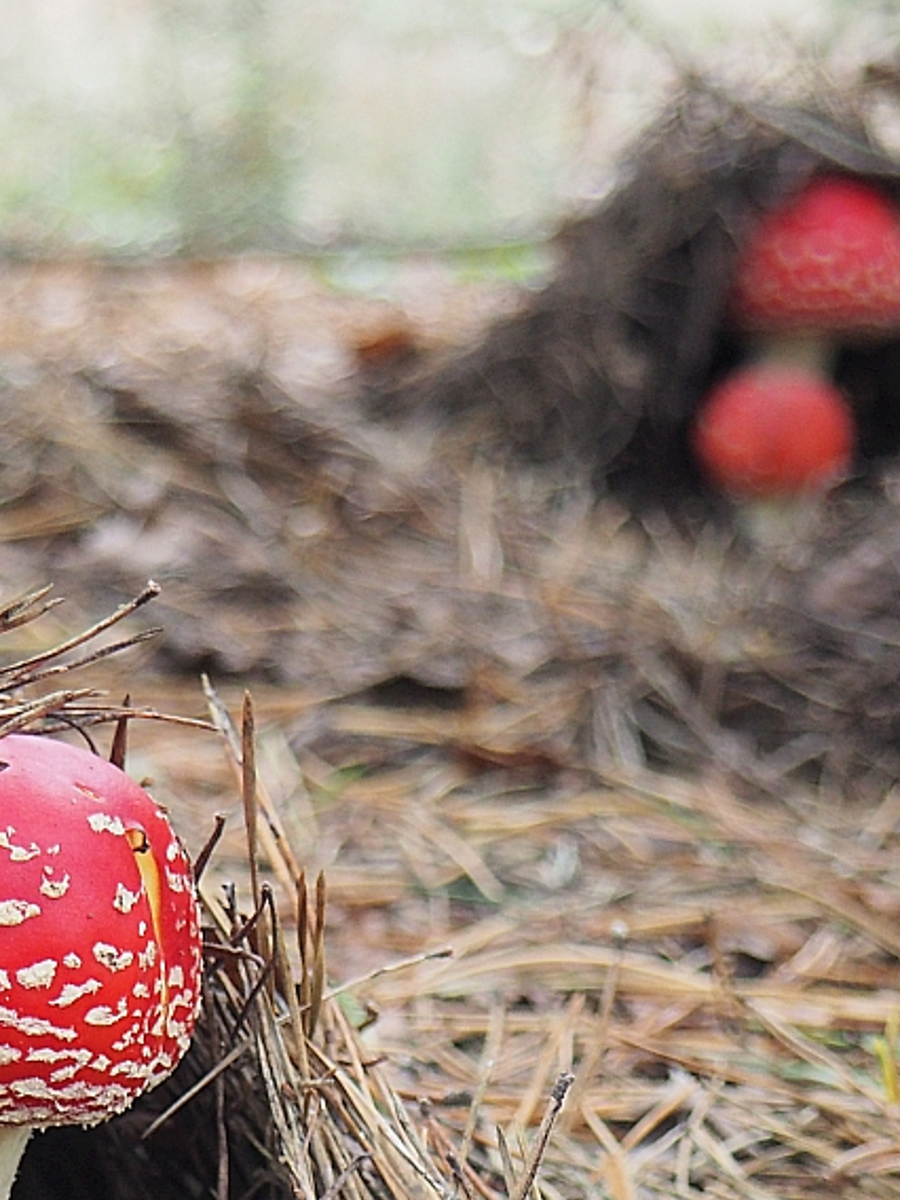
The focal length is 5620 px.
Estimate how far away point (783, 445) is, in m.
2.083
